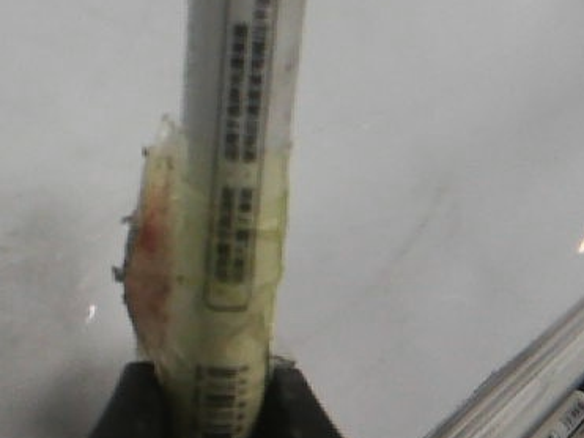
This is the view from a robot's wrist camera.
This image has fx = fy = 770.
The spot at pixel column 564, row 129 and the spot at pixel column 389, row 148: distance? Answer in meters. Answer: 0.096
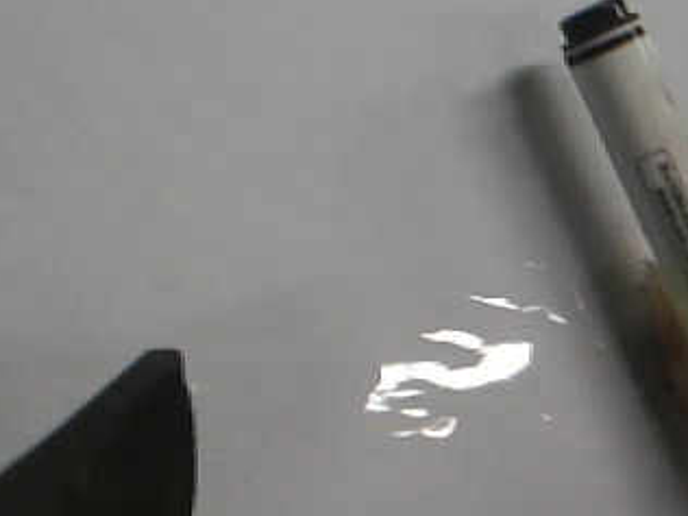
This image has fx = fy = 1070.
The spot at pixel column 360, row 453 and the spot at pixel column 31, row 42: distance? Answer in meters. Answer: 0.089
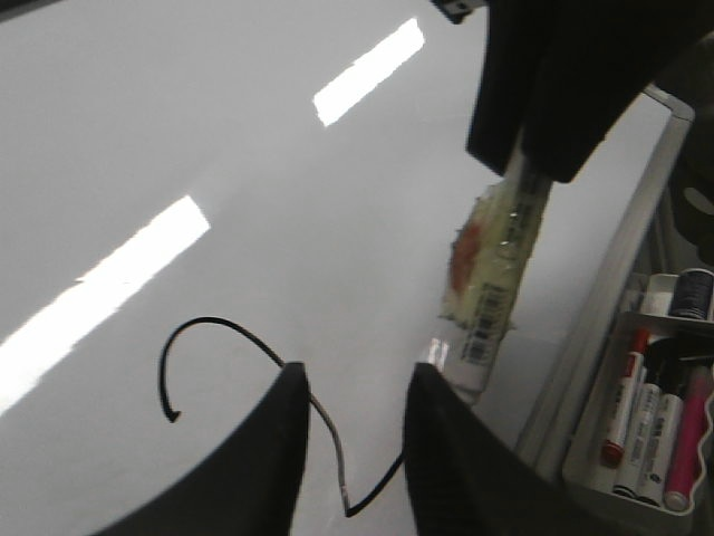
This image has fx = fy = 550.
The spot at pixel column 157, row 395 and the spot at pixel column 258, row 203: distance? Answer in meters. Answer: 0.121
